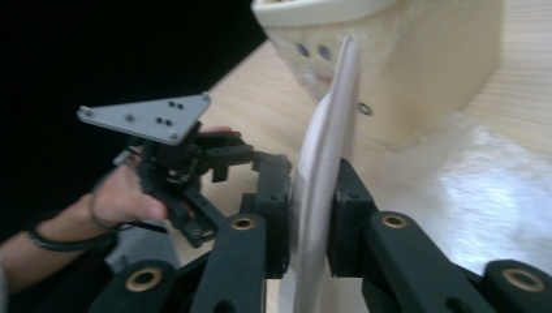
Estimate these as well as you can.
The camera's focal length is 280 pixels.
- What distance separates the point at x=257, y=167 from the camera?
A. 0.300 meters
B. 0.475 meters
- A. 0.300 meters
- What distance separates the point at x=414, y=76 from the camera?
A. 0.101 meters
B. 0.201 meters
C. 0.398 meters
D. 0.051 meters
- B. 0.201 meters
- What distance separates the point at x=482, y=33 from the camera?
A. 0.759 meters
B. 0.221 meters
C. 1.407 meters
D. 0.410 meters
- B. 0.221 meters
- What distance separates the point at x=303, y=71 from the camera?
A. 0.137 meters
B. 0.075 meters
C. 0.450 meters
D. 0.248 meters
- D. 0.248 meters
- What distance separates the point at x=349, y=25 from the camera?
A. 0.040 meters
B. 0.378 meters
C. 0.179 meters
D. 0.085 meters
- C. 0.179 meters
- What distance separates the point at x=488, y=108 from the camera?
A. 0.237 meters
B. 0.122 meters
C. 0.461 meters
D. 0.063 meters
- A. 0.237 meters
